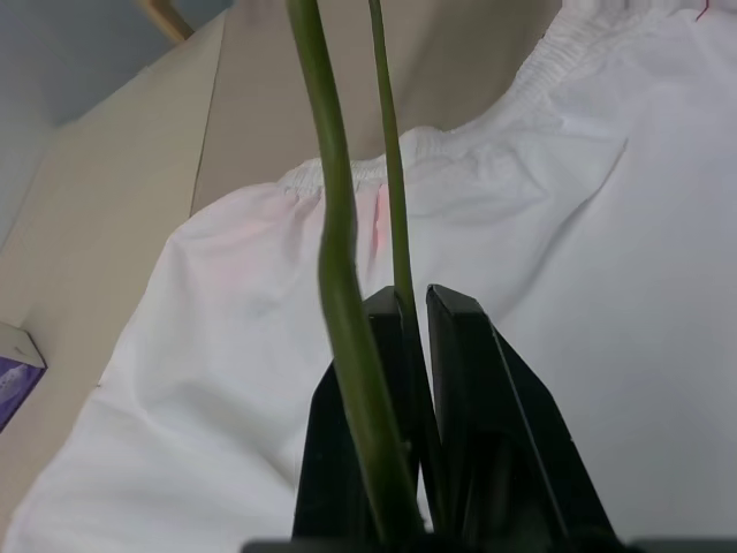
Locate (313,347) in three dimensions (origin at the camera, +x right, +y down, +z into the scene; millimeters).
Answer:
(-27, 36, 237)

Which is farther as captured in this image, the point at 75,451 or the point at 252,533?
the point at 75,451

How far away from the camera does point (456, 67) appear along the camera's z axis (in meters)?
0.304

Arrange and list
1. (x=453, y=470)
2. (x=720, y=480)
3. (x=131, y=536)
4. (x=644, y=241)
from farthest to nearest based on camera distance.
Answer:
(x=131, y=536), (x=644, y=241), (x=720, y=480), (x=453, y=470)

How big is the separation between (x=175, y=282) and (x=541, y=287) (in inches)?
9.23

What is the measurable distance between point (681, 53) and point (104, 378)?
0.398m

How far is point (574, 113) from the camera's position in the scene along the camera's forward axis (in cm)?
22.3

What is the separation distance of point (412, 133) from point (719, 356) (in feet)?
0.611

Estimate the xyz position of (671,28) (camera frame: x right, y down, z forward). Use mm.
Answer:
(144, -118, 209)

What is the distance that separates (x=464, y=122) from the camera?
0.897 feet

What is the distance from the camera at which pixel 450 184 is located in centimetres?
23.6

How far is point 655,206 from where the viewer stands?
185mm

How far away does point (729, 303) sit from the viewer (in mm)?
157

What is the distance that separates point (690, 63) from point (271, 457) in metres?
0.267

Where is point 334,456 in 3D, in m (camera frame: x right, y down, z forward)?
(-0.004, 0.024, 0.060)

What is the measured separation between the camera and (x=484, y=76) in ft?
0.938

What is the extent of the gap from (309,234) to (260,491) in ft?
0.471

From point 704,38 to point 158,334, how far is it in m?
0.350

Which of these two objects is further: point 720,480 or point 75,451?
point 75,451

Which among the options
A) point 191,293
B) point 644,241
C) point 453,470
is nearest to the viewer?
point 453,470

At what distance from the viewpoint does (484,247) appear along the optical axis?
0.692 ft

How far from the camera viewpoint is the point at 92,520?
0.263m
